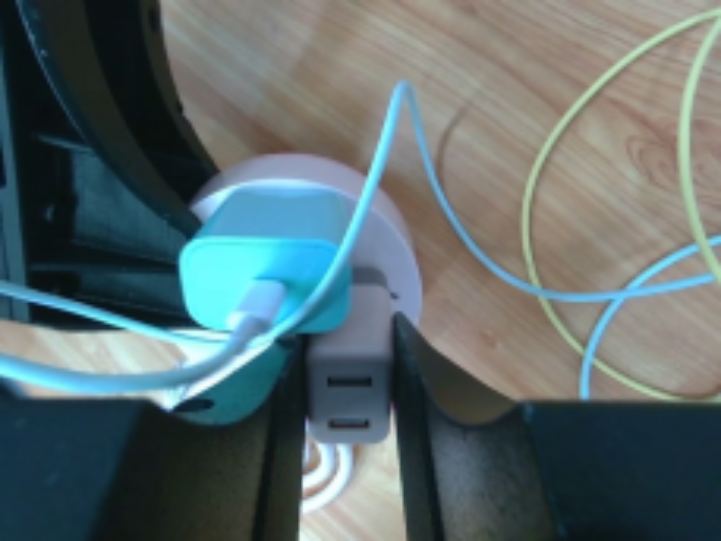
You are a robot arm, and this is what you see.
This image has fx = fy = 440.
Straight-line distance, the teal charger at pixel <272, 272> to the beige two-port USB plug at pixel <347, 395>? Around 40 mm.
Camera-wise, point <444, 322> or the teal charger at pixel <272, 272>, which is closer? The teal charger at pixel <272, 272>.
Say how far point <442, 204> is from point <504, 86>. Around 53 mm.
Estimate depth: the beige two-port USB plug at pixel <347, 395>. Around 120 mm.
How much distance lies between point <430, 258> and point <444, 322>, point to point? Around 31 mm.
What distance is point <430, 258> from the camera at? Around 199 mm.
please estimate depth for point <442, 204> Around 191 mm.
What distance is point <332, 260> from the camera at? Around 111 mm.
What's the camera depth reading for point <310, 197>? Around 138 mm.
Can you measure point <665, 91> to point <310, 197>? Around 136 mm.
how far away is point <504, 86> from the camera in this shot Around 176 mm.
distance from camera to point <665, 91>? Around 158 mm.
